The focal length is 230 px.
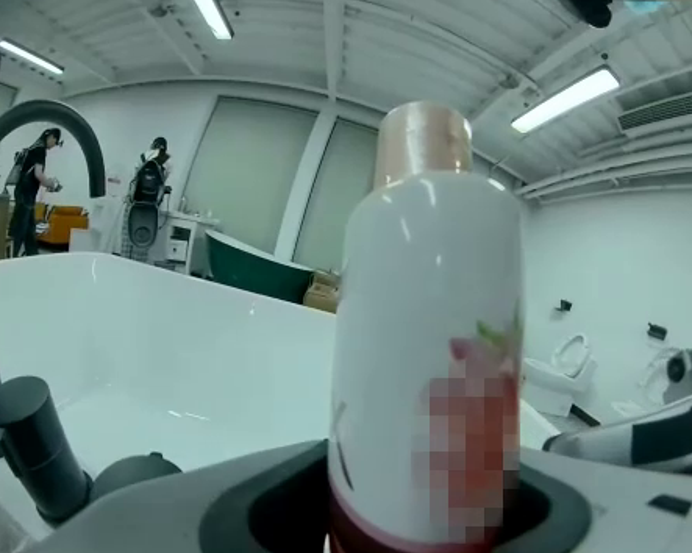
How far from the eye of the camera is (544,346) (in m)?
2.184

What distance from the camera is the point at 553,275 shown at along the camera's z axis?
2.414m

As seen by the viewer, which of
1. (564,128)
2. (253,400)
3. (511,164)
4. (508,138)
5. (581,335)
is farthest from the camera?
(511,164)

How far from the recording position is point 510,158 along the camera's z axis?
2.873 metres

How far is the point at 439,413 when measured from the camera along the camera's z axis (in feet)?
0.186

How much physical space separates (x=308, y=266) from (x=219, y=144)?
222.5 cm

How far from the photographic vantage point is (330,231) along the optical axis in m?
3.317

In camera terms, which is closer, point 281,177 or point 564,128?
point 564,128

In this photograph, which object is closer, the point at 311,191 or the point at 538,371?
the point at 538,371

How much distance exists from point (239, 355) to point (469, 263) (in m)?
0.817

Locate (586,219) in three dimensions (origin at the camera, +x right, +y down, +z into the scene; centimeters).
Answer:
(296.8, -91.4, 210.4)

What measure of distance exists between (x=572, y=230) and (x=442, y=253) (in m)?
3.716

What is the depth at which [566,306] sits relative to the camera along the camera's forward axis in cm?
201.8

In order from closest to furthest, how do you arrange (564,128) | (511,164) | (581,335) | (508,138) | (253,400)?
(253,400) < (581,335) < (564,128) < (508,138) < (511,164)

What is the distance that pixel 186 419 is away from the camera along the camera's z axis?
2.207 feet

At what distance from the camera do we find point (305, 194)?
3196 millimetres

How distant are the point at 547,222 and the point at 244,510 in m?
4.127

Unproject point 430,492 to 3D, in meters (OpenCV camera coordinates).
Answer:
(0.023, 0.066, 0.050)

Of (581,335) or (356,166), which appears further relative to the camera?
(356,166)

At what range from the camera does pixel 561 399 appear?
4.637ft

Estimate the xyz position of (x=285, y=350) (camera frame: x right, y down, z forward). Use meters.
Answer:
(-0.202, 0.233, 0.744)

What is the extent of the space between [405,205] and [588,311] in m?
3.142

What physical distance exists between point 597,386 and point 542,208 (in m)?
2.761
